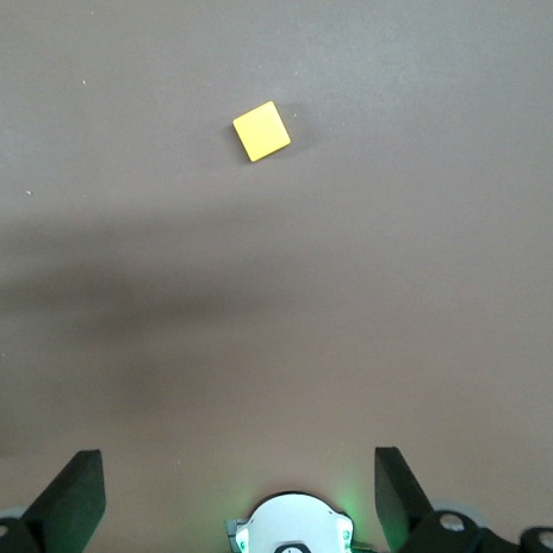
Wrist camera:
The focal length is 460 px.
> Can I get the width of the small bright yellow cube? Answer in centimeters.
That'd be about 4.9 cm.
